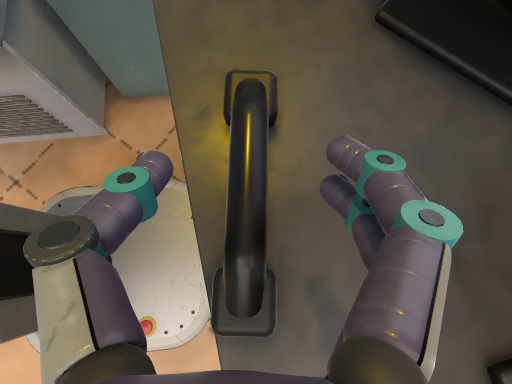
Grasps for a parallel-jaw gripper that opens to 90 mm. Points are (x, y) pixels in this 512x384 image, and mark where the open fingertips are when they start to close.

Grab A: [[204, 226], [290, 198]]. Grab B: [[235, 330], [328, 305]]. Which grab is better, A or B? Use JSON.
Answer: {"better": "A", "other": "finger_hits_object"}

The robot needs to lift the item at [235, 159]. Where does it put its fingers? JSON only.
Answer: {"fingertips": [[214, 189], [281, 191]]}

